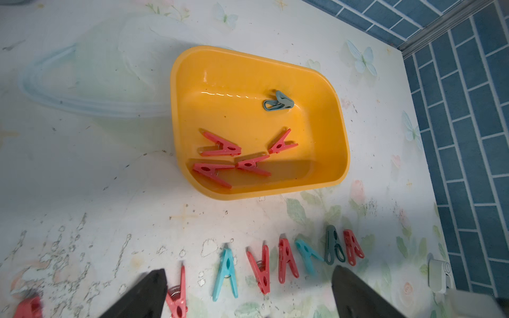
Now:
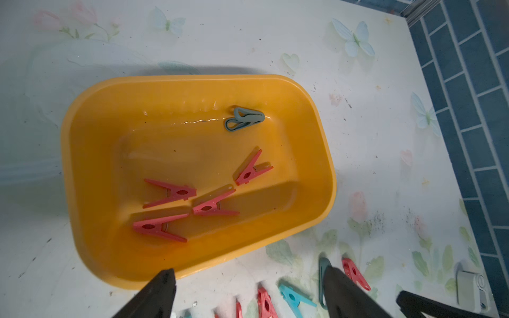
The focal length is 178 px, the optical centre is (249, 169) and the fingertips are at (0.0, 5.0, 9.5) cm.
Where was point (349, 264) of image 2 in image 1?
[349, 233]
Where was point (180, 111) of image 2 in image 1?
[233, 85]
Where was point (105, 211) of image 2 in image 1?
[182, 148]
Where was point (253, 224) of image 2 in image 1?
[280, 185]
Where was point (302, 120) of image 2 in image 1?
[326, 110]
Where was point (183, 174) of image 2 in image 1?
[230, 136]
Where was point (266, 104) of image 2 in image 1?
[298, 93]
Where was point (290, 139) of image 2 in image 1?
[311, 126]
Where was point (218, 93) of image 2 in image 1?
[267, 75]
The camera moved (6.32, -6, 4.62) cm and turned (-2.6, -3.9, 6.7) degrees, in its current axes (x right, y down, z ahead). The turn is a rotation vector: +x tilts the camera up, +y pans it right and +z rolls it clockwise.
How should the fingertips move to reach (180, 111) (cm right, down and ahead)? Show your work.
In image 1: (233, 85)
Lens distortion: small
Without the rotation = (233, 85) rotated by (2.6, 3.9, -6.7) degrees = (235, 77)
Shift in x = 235 - 180 = 55 px
Pixels from centre = 235 - 249 = -14 px
Depth = (focal length * move right - pixels from centre * move ahead) / shift = (178 * 6.32 - (-14) * 4.62) / 55 = (1124.96 - (-64.68)) / 55 = 1189.64 / 55 = 21.6 cm
Right of the camera ≈ -8.3 cm
Down from the camera ≈ -6.6 cm
From the fingertips = (right, down, depth) - fingertips = (-8.3, -6.6, 21.6) - (0.0, 5.0, 9.5) = (-8.3, -11.6, 12.1) cm
Between the fingers? no
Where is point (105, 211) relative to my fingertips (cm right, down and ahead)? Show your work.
In image 1: (182, 148)
Lens distortion: small
Without the rotation = (182, 148) rotated by (2.6, 3.9, -6.7) degrees = (193, 148)
Shift in x = 193 - 105 = 88 px
Pixels from centre = 193 - 249 = -56 px
Depth = (focal length * move right - pixels from centre * move ahead) / shift = (178 * 6.32 - (-56) * 4.62) / 88 = (1124.96 - (-258.72)) / 88 = 1383.68 / 88 = 15.7 cm
Right of the camera ≈ -12.6 cm
Down from the camera ≈ 3.4 cm
From the fingertips = (right, down, depth) - fingertips = (-12.6, 3.4, 15.7) - (0.0, 5.0, 9.5) = (-12.6, -1.6, 6.2) cm
Between the fingers? no
